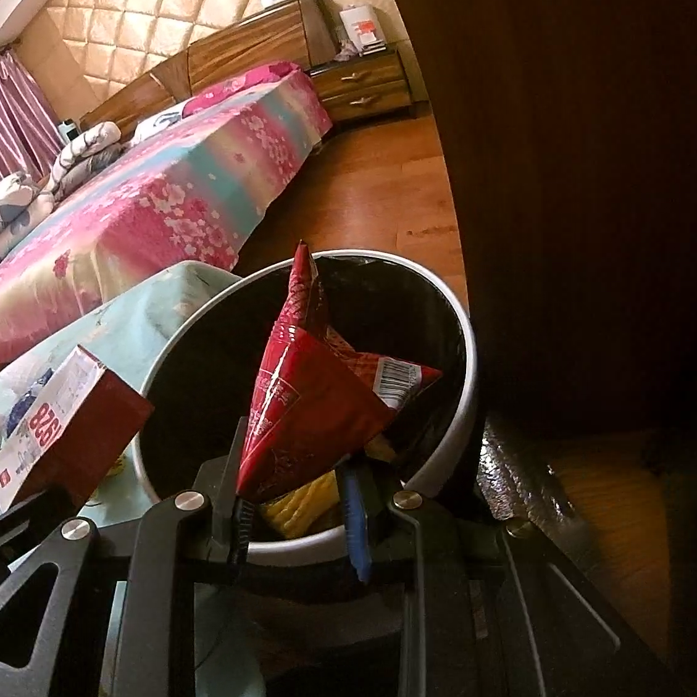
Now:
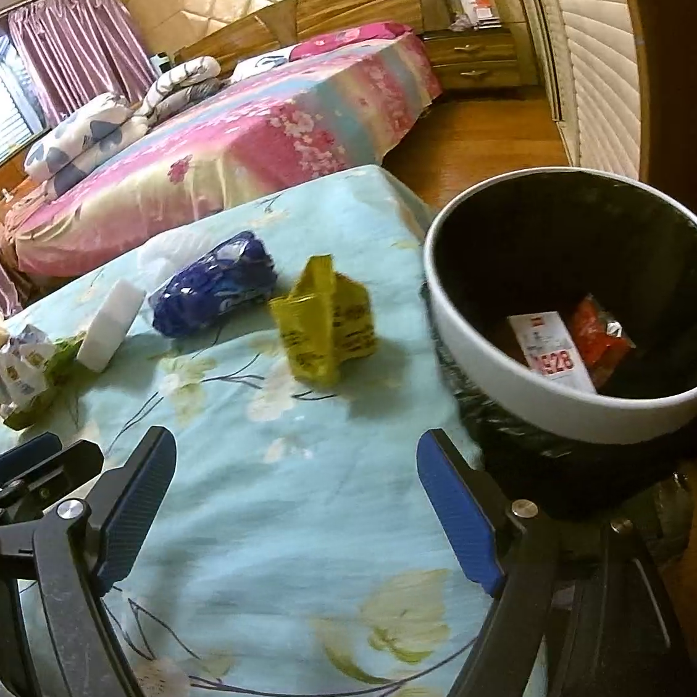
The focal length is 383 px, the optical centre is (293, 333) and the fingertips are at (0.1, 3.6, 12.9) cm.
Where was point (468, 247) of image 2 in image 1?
[200, 367]
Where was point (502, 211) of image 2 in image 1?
[245, 316]
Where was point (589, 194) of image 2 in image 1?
[342, 276]
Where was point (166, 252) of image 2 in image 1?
[11, 383]
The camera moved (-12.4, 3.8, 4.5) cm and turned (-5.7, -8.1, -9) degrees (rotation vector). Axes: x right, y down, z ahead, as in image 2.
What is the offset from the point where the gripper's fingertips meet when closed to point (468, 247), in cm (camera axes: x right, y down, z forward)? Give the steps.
Match in image 1: (200, 367)
Lens distortion: too large to triangulate
Depth by eye ≈ 19.9 cm
Right of the camera ≈ 10.0 cm
Down from the camera ≈ -4.9 cm
From the fingertips = (right, down, depth) − fingertips = (10.0, -4.9, 19.9) − (0.1, 3.6, 12.9) = (9.9, -8.5, 7.0) cm
If I closed now, would that point be between the fingertips? no
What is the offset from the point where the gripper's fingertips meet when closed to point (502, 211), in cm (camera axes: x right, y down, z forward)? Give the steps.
Match in image 1: (245, 316)
Lens distortion: too large to triangulate
Depth by eye ≈ 20.0 cm
Right of the camera ≈ 12.7 cm
Down from the camera ≈ -7.5 cm
From the fingertips = (right, down, depth) − fingertips = (12.7, -7.5, 20.0) − (0.1, 3.6, 12.9) = (12.6, -11.1, 7.1) cm
If I closed now, would that point be between the fingertips? no
